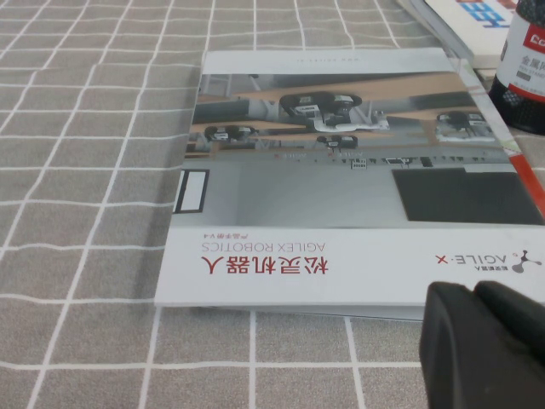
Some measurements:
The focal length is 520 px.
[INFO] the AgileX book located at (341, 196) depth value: 30.5 centimeters
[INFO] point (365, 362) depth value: 24.3 centimeters
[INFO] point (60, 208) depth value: 33.5 centimeters
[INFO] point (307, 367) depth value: 24.2 centimeters
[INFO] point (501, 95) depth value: 39.4 centimeters
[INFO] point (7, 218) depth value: 33.0 centimeters
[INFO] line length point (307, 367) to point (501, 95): 27.0 centimeters
